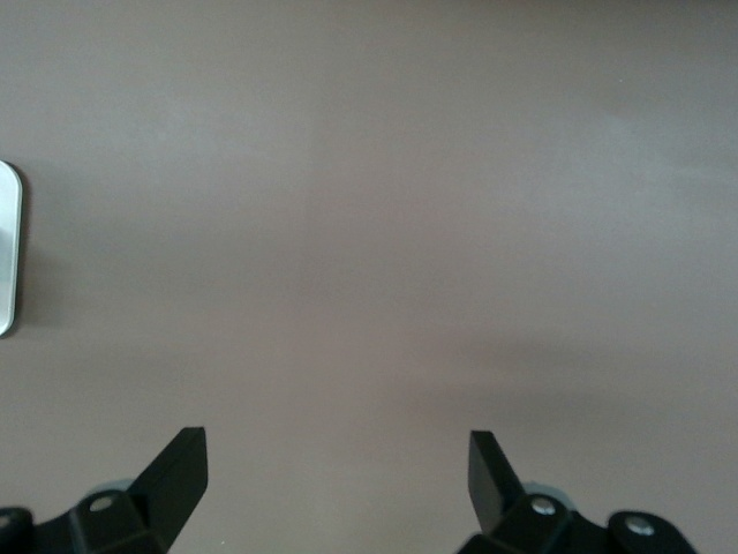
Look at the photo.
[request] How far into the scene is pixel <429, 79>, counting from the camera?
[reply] roughly 20.8 inches
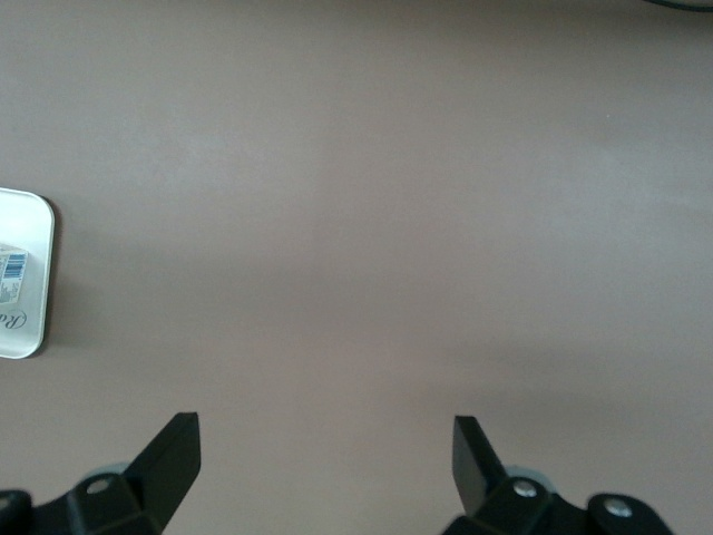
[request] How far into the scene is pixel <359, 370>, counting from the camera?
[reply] roughly 22.6 inches
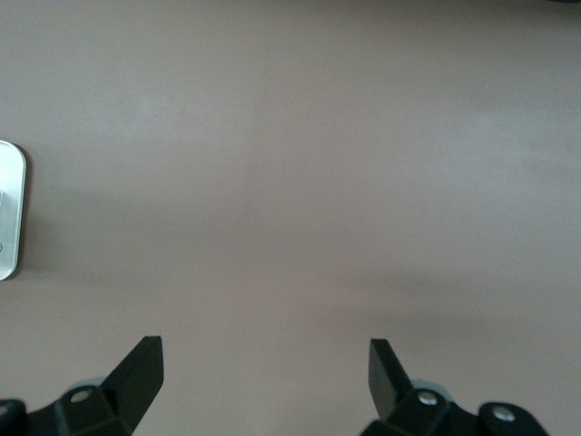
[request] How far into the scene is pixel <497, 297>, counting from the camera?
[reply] roughly 23.0 inches
